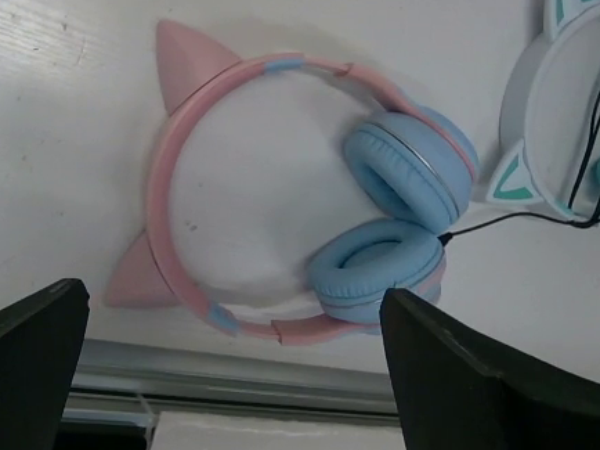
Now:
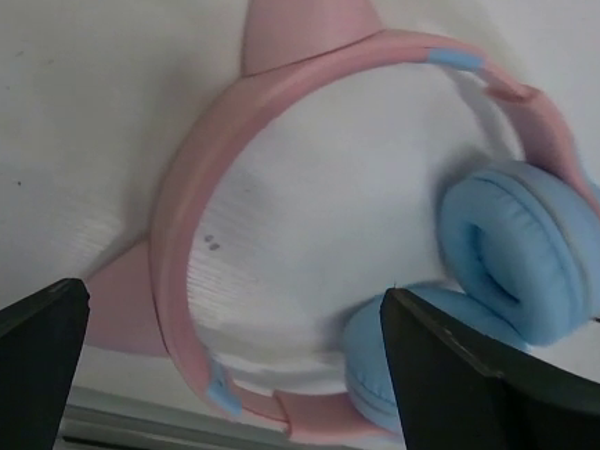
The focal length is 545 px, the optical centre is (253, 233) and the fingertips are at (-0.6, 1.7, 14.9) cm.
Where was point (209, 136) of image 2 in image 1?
[155, 154]
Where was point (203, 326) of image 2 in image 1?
[207, 286]
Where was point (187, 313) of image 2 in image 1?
[186, 277]
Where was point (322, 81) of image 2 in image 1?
[205, 105]
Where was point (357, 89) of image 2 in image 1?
[248, 102]
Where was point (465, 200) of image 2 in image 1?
[354, 149]
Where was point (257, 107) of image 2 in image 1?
[173, 128]
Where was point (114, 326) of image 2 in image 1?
[142, 293]
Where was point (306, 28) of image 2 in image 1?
[188, 77]
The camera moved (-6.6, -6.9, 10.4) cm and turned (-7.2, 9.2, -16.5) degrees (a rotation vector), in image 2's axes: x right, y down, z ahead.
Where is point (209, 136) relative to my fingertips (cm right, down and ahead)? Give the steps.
Match in image 1: (155, 154)
Lens distortion: small
With the camera's turn undone = (155, 154) rotated by (7.2, -9.2, 16.5) degrees = (97, 39)
Shift in x = 97 - 209 = -112 px
Pixels from centre = 97 - 253 = -156 px
Depth = (focal length · move right - pixels from centre · move ahead) / shift = (545 · (-6.6) - (-156) · 10.4) / (-112) = (-3597 - (-1622.4)) / (-112) = -1974.6 / (-112) = 17.6 cm
Right of the camera = (x - centre x) · depth / focal length = (209 - 253) · 17.6 / 545 = -1.4 cm
Down from the camera = (y - centre y) · depth / focal length = (136 - 233) · 17.6 / 545 = -3.1 cm
Offset = (right, down, depth) - fingertips = (-1.4, -3.1, 17.6) - (-0.6, 1.7, 14.9) = (-0.8, -4.8, 2.7) cm
Is that point where the fingertips would close? no
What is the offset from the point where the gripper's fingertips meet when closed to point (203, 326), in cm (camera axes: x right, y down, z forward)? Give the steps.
Match in image 1: (207, 286)
Lens distortion: small
With the camera's turn undone = (207, 286) rotated by (7.2, -9.2, 16.5) degrees = (115, 190)
Shift in y = 190 - 326 = -136 px
Pixels from centre = 190 - 233 = -43 px
Depth = (focal length · move down - pixels from centre · move ahead) / shift = (545 · (-6.9) - (-43) · 10.4) / (-136) = (-3760.5 - (-447.2)) / (-136) = -3313.3 / (-136) = 24.4 cm
Right of the camera = (x - centre x) · depth / focal length = (203 - 253) · 24.4 / 545 = -2.2 cm
Down from the camera = (y - centre y) · depth / focal length = (326 - 233) · 24.4 / 545 = 4.2 cm
Offset = (right, down, depth) - fingertips = (-2.2, 4.2, 24.4) - (-0.6, 1.7, 14.9) = (-1.6, 2.5, 9.5) cm
Is that point where the fingertips would close? no
